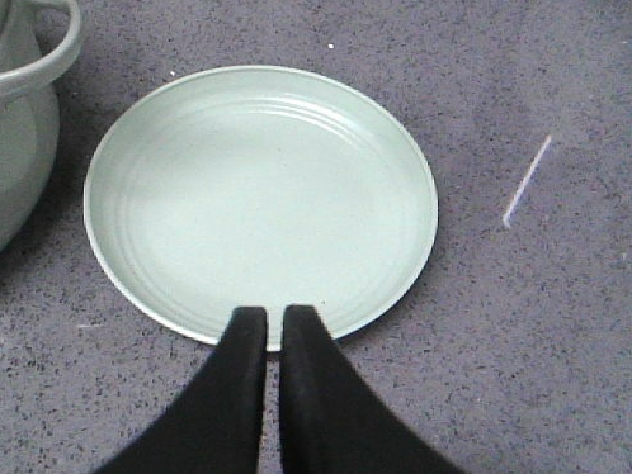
| forward gap from fingertips along the approach axis to the cream plate near (253, 184) | 26 cm |
